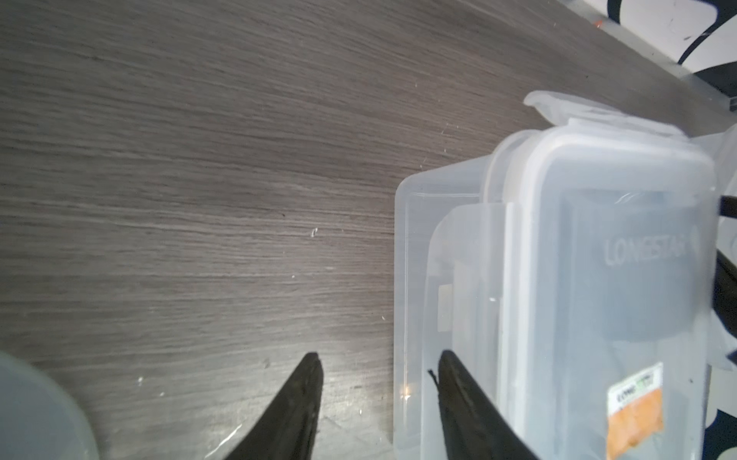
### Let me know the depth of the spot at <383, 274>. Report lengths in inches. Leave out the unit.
7.1

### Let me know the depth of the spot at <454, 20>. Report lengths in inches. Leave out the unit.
7.7

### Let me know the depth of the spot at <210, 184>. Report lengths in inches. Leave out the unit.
5.5

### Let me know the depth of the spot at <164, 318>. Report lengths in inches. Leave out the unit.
5.3

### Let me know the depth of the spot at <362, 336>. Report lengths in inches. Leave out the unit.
7.0

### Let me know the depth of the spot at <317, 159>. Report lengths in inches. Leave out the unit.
6.3

